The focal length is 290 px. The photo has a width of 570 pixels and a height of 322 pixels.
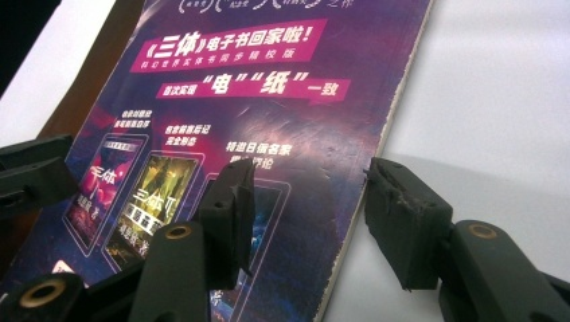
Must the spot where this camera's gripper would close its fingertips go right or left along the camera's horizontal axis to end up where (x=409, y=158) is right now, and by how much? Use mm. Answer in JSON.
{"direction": "right", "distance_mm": 37}

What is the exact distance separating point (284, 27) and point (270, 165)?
0.07 meters

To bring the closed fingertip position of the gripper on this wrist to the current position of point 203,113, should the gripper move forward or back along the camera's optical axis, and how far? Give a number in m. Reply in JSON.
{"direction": "forward", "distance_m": 0.037}

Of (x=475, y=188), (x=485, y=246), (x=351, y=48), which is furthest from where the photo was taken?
(x=351, y=48)

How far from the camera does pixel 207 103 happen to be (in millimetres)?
150

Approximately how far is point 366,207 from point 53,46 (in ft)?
1.19

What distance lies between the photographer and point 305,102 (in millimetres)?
127

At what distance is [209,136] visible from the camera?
0.470 ft

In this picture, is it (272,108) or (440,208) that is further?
(272,108)

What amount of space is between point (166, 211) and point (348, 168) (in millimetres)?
82

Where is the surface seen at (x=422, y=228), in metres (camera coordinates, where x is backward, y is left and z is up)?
(-0.067, -0.032, -0.016)

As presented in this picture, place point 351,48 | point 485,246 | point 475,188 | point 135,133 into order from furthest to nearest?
point 135,133 > point 351,48 > point 475,188 > point 485,246

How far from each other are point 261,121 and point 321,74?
1.33 inches

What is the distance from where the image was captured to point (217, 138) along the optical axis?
0.462 ft

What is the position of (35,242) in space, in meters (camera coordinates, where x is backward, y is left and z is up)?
(-0.174, 0.150, -0.049)

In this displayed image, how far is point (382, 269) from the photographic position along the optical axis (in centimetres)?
10.1

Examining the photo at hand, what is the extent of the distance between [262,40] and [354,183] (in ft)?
0.30

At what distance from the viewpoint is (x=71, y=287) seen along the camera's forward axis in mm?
52

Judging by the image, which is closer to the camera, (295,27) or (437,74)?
(437,74)

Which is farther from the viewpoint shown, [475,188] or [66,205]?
[66,205]

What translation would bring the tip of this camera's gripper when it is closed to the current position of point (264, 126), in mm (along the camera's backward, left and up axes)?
(-20, 18, 22)

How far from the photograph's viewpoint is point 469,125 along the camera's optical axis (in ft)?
0.34

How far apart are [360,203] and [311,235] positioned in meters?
0.02

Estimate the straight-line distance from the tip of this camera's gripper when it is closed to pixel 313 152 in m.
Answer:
0.01

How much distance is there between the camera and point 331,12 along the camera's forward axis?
135 millimetres

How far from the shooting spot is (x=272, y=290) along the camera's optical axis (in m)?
0.11

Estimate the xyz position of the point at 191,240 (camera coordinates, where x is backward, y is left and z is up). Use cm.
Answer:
(-6.3, 2.0, -1.7)
